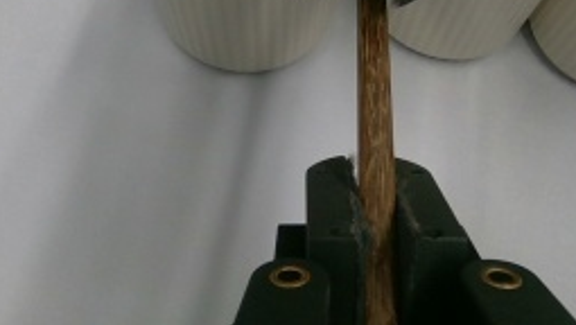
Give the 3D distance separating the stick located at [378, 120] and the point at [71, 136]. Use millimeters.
about 175 millimeters
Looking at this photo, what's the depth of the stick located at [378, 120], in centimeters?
about 9.2 centimeters
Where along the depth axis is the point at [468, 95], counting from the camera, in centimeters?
about 23.9 centimeters
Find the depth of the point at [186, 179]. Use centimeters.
about 21.9 centimeters
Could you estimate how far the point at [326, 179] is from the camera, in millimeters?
about 96 millimeters
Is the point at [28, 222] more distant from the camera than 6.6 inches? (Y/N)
Y
